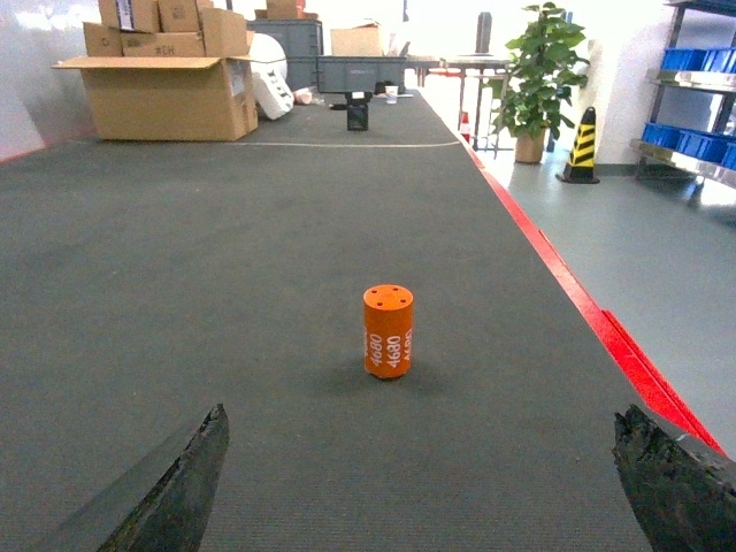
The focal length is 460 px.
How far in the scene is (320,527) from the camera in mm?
297

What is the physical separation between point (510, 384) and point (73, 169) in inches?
47.65

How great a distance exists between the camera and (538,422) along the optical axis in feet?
1.245

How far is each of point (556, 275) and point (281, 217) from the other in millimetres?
477

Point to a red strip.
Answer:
[587, 312]

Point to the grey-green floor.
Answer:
(644, 242)

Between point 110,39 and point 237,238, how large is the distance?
1.076 meters

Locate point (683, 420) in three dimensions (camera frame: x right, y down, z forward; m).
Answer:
(0.253, 0.110, 0.375)

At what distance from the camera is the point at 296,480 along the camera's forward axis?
0.328 m

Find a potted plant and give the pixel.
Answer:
(531, 75)

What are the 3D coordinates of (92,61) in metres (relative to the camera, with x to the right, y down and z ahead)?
(-0.821, -0.655, 1.331)

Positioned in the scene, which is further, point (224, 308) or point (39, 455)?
point (224, 308)

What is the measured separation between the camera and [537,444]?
0.358m

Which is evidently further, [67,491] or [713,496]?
[67,491]

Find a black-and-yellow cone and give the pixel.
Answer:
[581, 145]

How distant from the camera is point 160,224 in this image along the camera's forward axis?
79.8 centimetres

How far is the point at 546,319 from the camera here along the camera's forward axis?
526 mm

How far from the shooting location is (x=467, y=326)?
51.1 centimetres

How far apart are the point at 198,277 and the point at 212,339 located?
163 millimetres

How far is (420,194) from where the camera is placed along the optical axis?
954 millimetres

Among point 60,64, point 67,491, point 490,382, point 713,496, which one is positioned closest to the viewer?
point 713,496
